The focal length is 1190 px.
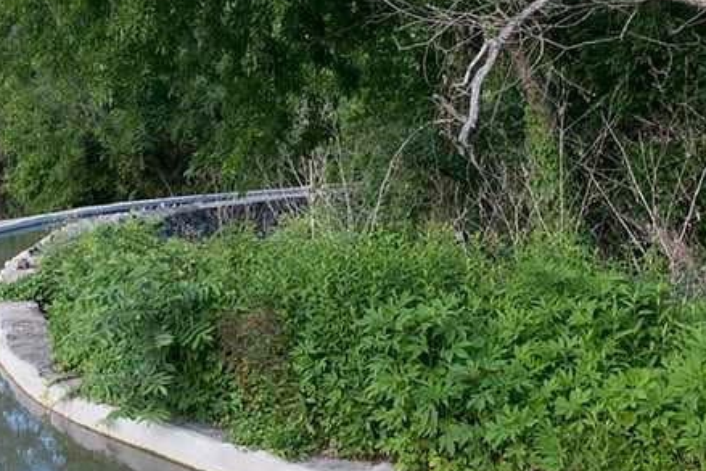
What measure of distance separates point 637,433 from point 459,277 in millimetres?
2028

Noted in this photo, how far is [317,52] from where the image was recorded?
11132 mm

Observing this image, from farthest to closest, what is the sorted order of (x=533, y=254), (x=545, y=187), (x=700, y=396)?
(x=545, y=187) > (x=533, y=254) > (x=700, y=396)

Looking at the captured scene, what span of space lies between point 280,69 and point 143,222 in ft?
10.9

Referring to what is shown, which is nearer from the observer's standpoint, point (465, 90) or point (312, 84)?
point (465, 90)

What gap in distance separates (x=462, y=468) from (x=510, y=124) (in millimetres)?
5513

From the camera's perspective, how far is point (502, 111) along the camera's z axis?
37.1 ft

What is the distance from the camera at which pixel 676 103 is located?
10.8 m

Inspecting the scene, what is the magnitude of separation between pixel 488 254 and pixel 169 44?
3.57 m

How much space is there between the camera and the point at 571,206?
9.98m

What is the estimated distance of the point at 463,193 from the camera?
11744mm

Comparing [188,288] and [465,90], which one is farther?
[465,90]

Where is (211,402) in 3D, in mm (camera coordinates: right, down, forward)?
(-941, 1112, 7892)

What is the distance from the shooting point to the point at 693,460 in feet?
18.3

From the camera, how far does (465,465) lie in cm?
638

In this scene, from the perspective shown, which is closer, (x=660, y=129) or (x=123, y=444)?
(x=123, y=444)

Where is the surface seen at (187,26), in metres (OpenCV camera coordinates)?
(-1.50, -1.91, 10.69)

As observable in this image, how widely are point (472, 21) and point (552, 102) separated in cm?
127

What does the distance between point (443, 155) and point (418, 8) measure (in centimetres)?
174

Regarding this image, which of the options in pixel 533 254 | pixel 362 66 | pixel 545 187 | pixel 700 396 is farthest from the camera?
pixel 362 66

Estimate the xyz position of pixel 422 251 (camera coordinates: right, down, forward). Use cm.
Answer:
(45, 10, 809)

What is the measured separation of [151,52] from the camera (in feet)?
35.5

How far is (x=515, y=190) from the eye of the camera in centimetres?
1080
